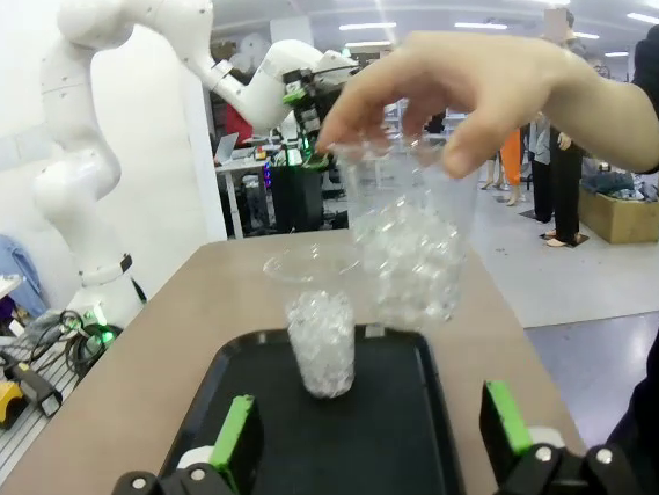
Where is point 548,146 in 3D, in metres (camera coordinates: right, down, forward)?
(1.767, -0.831, 3.051)

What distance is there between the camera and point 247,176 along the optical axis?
3.55 m

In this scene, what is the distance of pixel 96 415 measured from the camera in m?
0.41

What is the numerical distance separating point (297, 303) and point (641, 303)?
98.69 inches

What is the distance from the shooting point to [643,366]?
1.53 meters

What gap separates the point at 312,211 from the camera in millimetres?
3163

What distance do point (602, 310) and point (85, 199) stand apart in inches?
96.66

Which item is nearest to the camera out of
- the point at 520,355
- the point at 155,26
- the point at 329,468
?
the point at 329,468

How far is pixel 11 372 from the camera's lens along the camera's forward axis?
633mm

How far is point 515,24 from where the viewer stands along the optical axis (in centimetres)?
498.3

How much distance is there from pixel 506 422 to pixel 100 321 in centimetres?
85.0

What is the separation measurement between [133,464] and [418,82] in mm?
399

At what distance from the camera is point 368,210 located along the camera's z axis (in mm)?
216

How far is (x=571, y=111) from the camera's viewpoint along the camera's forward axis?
227 millimetres

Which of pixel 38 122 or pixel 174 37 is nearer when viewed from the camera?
pixel 174 37

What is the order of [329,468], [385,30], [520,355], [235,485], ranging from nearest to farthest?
[235,485], [329,468], [520,355], [385,30]

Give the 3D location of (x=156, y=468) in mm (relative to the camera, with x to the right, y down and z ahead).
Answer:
(-161, 203, 332)

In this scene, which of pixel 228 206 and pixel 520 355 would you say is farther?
pixel 228 206

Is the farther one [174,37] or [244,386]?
[174,37]

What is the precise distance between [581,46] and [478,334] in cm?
279.3

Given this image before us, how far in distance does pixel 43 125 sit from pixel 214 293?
1.83 metres

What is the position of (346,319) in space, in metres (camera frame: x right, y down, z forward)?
(0.016, 0.068, 0.394)

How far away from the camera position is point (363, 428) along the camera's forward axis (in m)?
0.36
